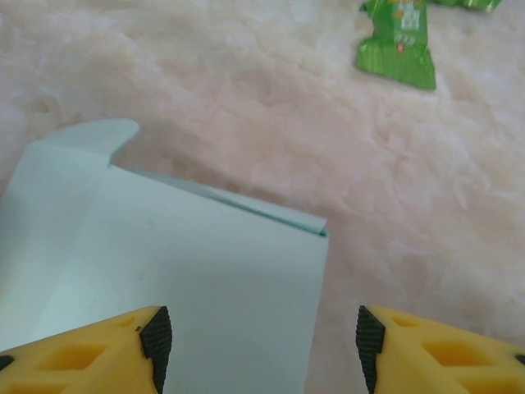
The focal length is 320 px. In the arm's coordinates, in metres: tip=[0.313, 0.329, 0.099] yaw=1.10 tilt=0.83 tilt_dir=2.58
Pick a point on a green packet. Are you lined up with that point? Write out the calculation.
Green packet: at (398, 45)
Spot straight below the gripper: (246, 325)
Error right in the image ≈ 0.112 m
Error up in the image ≈ 0.199 m
Image right, in the arm's axes = (cos(yaw), sin(yaw)) = (cos(1.10), sin(1.10)) = (0.454, 0.891)
Image up, in the arm's axes = (-sin(yaw), cos(yaw)) = (-0.891, 0.454)
Move = error right × image right + error up × image up = 0.112 × (0.454, 0.891) + 0.199 × (-0.891, 0.454) = (-0.126, 0.190) m
Goal = tip + move = (0.313, 0.329) + (-0.126, 0.190) = (0.187, 0.519) m
Distance to move = √((-0.126)² + 0.190²) = 0.228 m
Lined up (within 0.02 m)? 0.228 ≥ 0.02, so no
